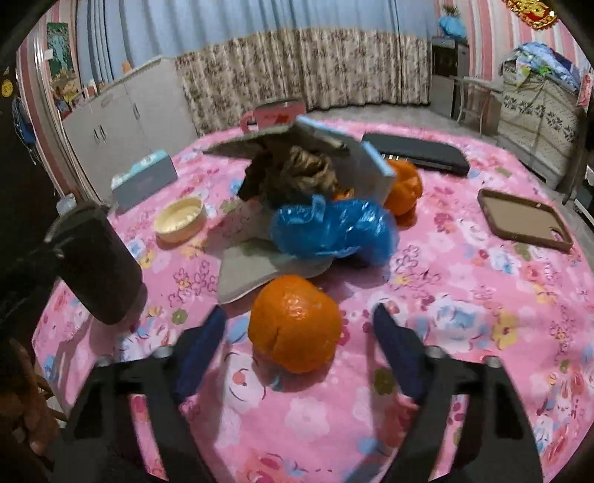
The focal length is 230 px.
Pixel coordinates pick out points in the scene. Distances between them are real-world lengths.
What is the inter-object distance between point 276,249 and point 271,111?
0.225 m

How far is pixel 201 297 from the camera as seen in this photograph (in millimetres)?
157

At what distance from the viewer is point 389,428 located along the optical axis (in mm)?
82

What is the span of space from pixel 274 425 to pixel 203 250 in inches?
6.10

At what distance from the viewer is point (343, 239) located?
133 mm

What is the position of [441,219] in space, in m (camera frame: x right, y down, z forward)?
(0.134, -0.023, 0.182)

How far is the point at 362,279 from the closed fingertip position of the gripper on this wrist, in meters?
0.050

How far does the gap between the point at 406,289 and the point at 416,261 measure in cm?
3.0

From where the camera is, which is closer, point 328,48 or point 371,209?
point 371,209

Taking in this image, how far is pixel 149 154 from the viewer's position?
1.371 meters

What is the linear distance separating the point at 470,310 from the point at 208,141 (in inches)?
20.04

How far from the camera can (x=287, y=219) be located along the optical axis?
0.122m

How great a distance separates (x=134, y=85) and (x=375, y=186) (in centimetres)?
175.7

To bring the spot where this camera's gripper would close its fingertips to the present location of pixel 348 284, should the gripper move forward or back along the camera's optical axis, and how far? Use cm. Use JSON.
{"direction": "forward", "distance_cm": 2.0}

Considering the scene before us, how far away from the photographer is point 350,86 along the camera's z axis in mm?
2005

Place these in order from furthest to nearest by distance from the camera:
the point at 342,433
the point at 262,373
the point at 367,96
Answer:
the point at 367,96
the point at 262,373
the point at 342,433

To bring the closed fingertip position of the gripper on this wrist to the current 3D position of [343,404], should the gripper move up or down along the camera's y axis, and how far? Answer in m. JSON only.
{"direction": "down", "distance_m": 0.047}

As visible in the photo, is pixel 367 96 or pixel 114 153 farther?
pixel 367 96

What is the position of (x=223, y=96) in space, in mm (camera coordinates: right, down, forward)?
(-703, -1397, 1754)

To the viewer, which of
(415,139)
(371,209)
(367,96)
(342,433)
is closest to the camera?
(342,433)

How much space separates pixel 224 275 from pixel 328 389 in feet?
0.323

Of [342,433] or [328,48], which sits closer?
[342,433]

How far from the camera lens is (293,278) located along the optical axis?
114 millimetres

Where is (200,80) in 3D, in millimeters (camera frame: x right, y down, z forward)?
(-896, -1497, 1559)

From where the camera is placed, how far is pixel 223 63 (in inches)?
59.91

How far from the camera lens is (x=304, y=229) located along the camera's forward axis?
0.416ft

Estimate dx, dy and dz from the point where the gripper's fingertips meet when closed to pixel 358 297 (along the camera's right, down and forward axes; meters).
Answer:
(0.038, -0.002, 0.012)
